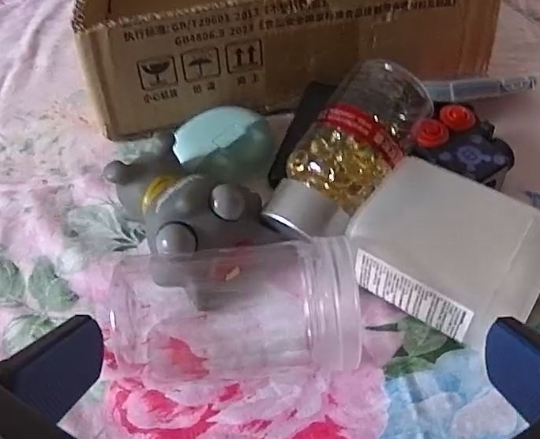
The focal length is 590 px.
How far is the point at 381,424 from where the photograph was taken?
0.22m

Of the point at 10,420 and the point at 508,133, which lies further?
the point at 508,133

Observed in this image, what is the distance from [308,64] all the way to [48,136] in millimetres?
163

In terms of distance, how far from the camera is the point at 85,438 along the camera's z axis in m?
0.22

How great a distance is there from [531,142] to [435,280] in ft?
0.51

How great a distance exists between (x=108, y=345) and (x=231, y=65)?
0.535 ft

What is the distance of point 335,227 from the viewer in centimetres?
24.7

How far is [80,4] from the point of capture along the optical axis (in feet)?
0.98

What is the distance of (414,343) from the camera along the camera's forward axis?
0.24 m

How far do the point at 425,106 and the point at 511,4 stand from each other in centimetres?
25.2

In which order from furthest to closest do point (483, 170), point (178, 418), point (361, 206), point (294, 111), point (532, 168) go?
point (294, 111)
point (532, 168)
point (483, 170)
point (361, 206)
point (178, 418)

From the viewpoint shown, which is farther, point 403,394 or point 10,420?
point 403,394

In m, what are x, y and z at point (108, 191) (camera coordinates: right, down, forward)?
(-0.088, -0.015, 0.311)

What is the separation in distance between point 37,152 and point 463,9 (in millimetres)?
270

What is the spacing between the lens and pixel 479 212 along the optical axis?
0.776ft

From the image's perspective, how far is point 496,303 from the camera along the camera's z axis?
0.21 m

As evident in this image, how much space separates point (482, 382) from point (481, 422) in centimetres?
1.9

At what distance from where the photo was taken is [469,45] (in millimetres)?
342

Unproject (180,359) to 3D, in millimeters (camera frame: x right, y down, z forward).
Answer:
(-38, 59, 241)

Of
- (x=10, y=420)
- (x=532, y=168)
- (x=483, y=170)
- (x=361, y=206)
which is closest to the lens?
(x=10, y=420)

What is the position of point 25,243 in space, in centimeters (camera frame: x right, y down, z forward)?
(-12.7, 1.4, 28.7)

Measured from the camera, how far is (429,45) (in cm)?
33.6
